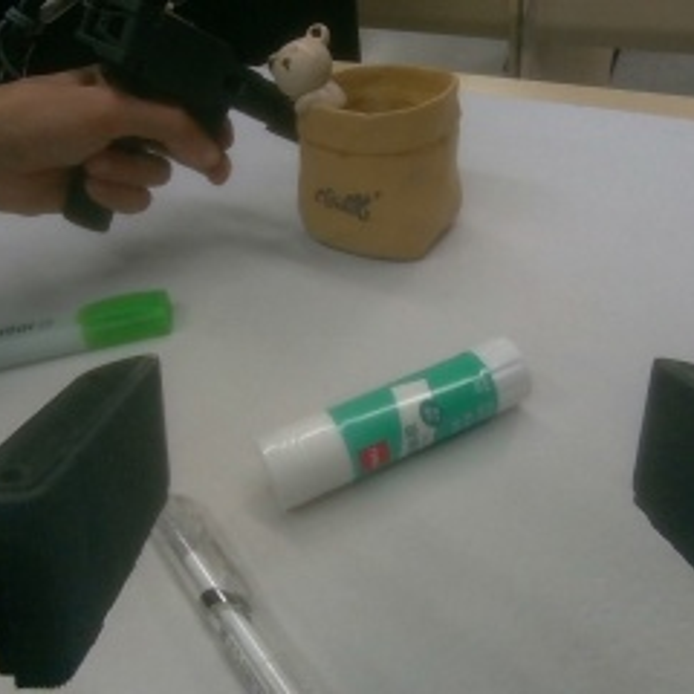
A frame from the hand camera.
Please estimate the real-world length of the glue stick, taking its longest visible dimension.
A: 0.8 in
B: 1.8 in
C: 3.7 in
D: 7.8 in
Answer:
C
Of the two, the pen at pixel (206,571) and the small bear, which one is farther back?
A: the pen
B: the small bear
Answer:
B
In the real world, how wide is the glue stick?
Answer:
0.9 in
